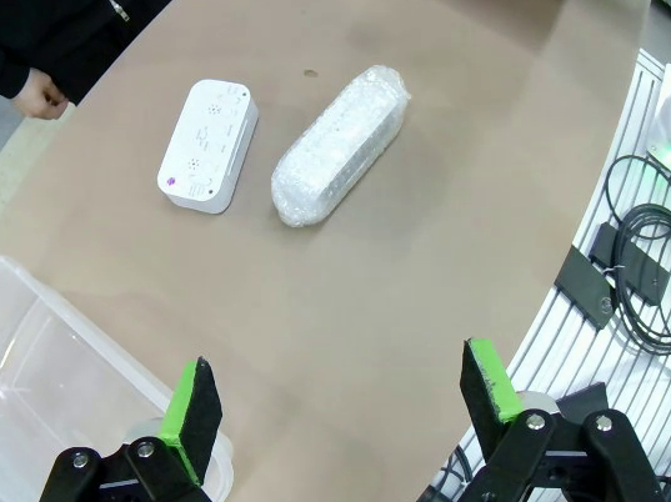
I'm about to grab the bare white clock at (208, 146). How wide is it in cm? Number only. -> 8.0
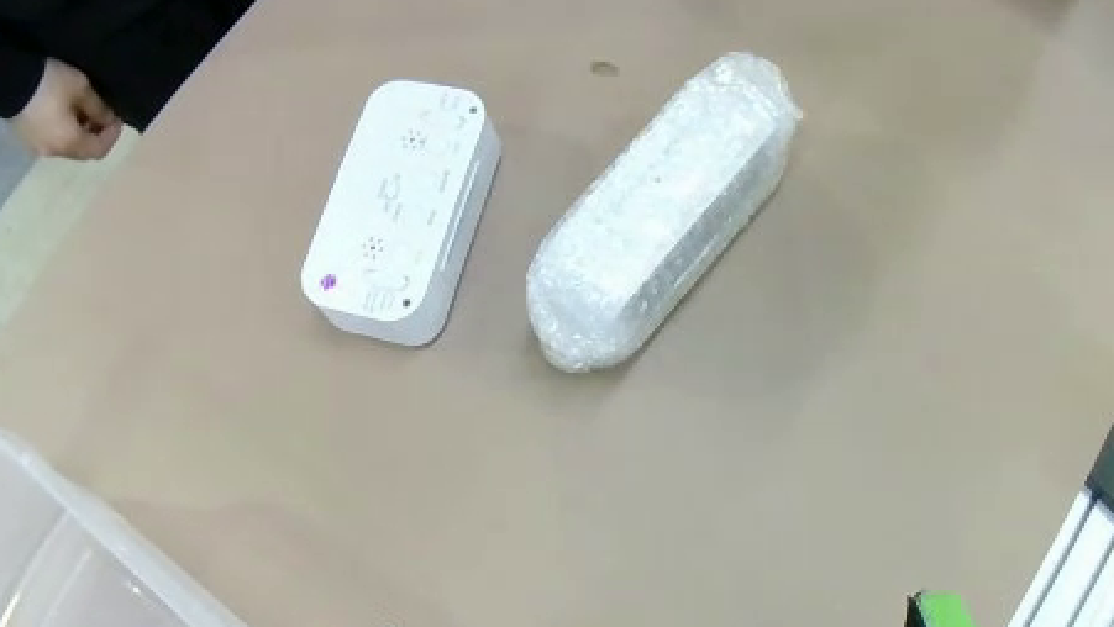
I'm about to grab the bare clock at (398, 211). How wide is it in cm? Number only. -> 8.0
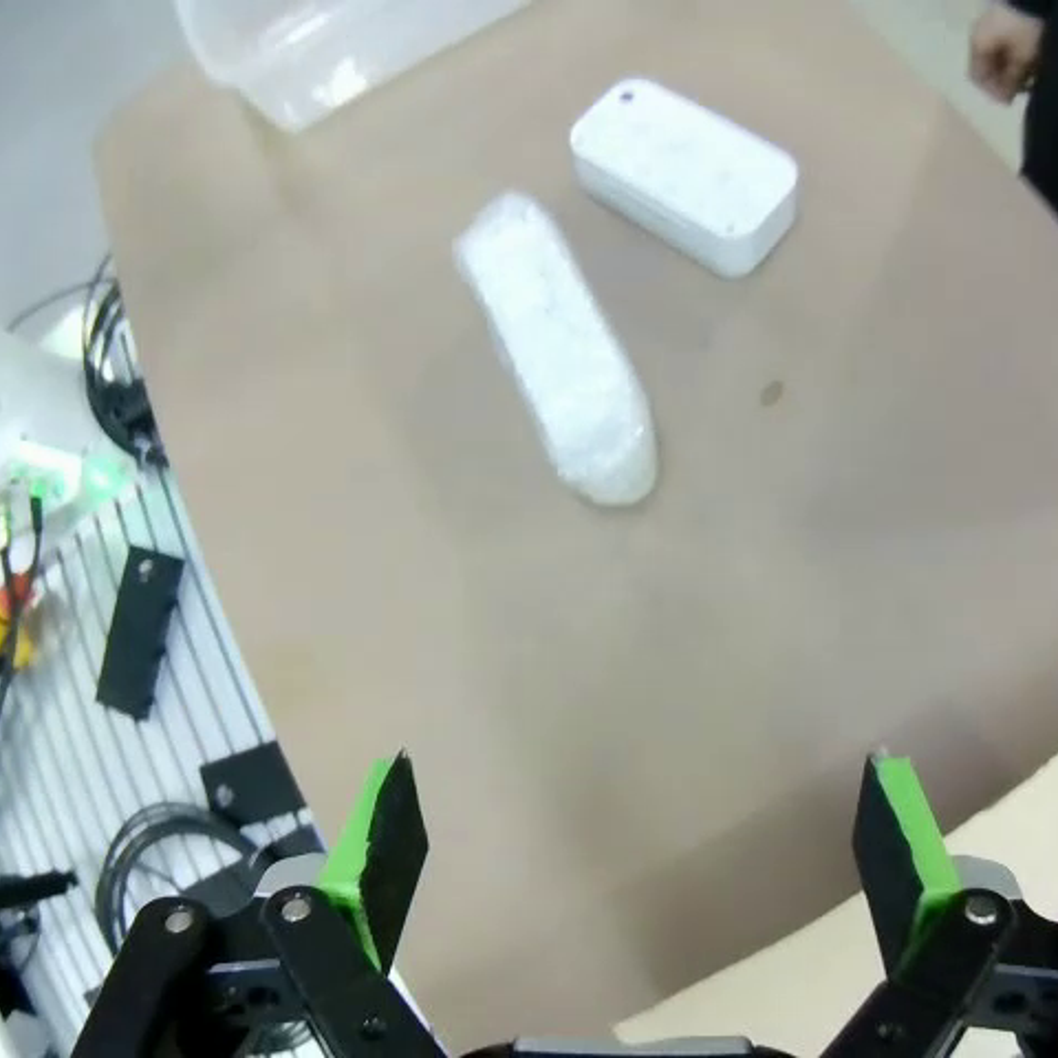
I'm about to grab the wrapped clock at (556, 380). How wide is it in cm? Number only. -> 5.3
